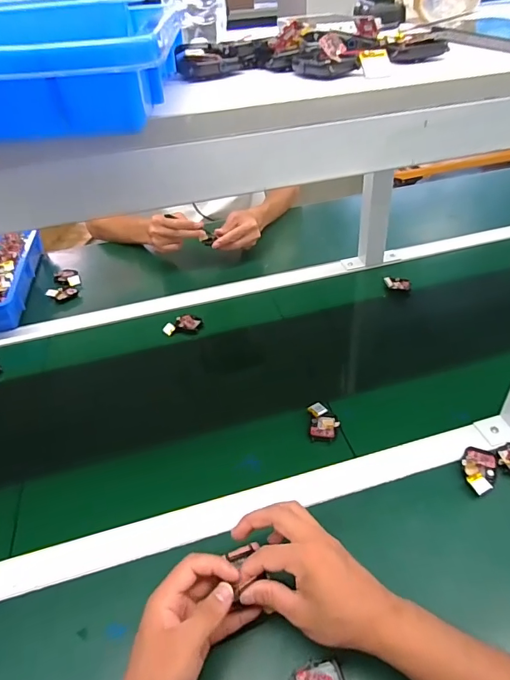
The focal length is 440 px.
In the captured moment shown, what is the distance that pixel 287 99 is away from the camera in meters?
0.28

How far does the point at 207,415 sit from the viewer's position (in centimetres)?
137.6

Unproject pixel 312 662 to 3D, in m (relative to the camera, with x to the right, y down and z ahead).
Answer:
(0.050, 0.282, 0.390)

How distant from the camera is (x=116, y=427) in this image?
1.32m

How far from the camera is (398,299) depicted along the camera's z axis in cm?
81.8

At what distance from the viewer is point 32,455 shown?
119.3cm

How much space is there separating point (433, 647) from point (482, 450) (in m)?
0.25

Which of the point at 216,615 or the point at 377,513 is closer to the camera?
the point at 216,615

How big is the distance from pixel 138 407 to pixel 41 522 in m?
0.83

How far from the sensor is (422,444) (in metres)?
0.56

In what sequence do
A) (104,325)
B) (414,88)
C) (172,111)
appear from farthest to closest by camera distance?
(104,325), (414,88), (172,111)

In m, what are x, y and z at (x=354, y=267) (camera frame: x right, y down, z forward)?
(0.196, -0.144, 0.855)

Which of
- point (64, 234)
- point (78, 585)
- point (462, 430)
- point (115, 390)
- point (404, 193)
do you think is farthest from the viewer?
point (64, 234)

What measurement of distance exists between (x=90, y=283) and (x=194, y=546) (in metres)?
0.58

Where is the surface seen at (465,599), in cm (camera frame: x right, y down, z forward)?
(20.5, 25.2, 42.6)

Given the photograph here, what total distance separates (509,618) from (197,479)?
1.192 feet

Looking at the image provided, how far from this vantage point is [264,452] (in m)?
0.57

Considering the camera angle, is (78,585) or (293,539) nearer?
(293,539)

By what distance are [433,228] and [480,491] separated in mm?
770

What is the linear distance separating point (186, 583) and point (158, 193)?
316 mm

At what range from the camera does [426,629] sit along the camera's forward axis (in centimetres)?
34.4

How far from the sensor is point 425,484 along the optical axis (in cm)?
50.7
